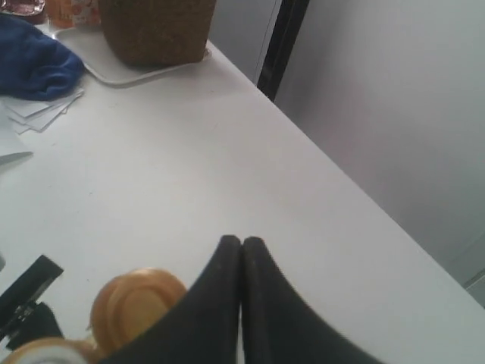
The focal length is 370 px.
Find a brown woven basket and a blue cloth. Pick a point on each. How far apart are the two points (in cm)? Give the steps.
Brown woven basket: at (147, 32), depth: about 66.4 cm
Blue cloth: at (39, 70), depth: about 62.6 cm
Difference in the image plane: about 18.5 cm
Depth difference = 66.4 - 62.6 = 3.8 cm
Total distance = sqrt(difference in the image plane^2 + depth difference^2) = sqrt(18.5^2 + 3.8^2) = 18.9 cm
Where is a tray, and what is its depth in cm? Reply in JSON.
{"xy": [86, 41], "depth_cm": 73.2}
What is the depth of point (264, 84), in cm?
130.9
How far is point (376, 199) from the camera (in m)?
1.066
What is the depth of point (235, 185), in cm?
54.8
